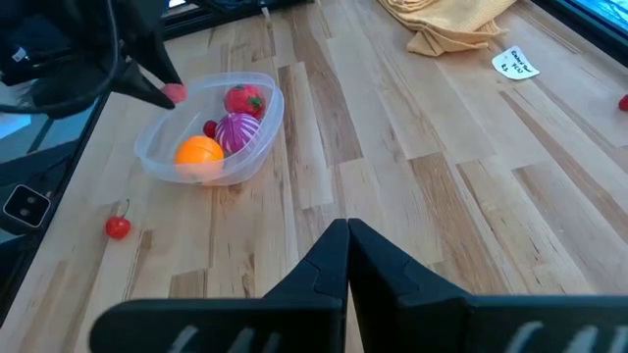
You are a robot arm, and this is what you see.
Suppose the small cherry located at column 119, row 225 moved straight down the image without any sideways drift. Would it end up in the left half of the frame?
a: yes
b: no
a: yes
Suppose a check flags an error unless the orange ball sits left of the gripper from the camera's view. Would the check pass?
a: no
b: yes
b: yes
